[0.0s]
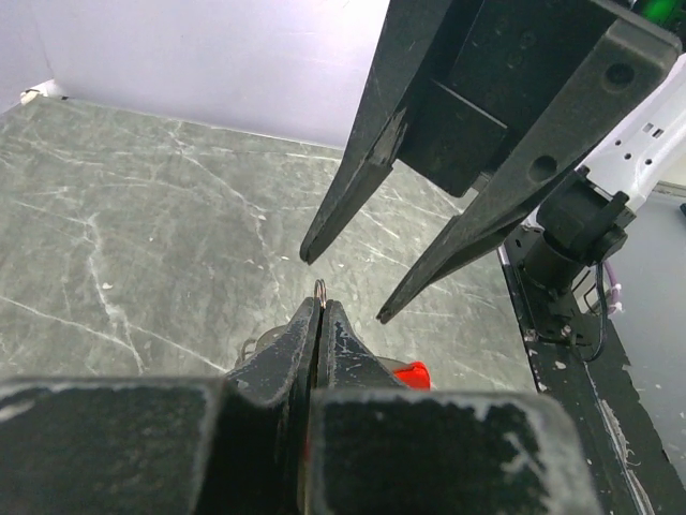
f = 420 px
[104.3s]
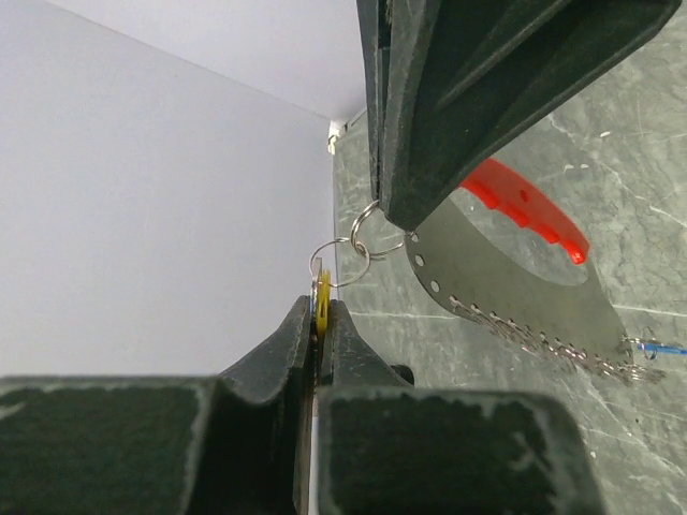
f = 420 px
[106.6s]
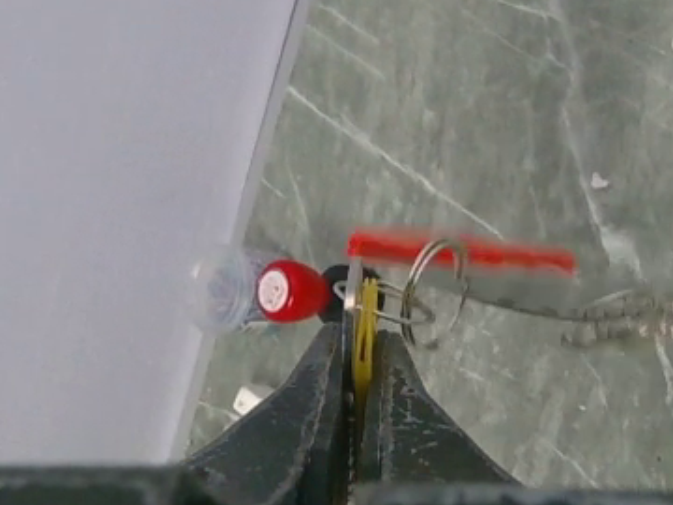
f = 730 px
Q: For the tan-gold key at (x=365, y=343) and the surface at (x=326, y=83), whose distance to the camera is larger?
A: the surface at (x=326, y=83)
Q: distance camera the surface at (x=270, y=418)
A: around 9.5 centimetres
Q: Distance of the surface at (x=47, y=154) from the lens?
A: around 46.8 centimetres
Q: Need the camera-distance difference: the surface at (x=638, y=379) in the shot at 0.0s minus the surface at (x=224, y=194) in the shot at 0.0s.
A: around -9.7 centimetres
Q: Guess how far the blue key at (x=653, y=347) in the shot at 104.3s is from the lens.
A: around 32.2 centimetres
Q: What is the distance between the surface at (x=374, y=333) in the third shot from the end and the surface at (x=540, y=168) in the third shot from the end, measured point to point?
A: around 32.0 centimetres
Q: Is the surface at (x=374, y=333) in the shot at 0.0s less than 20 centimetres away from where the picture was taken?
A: no
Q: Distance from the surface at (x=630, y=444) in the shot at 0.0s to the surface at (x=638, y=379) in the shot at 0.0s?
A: around 8.9 centimetres
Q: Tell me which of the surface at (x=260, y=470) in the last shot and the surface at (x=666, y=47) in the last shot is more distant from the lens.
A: the surface at (x=666, y=47) in the last shot
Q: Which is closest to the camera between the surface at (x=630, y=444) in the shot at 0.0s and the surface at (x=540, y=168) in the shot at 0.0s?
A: the surface at (x=540, y=168) in the shot at 0.0s
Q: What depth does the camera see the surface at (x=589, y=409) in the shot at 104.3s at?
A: around 35.3 centimetres
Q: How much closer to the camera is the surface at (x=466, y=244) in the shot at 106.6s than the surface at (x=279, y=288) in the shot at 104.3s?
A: 25.3 centimetres
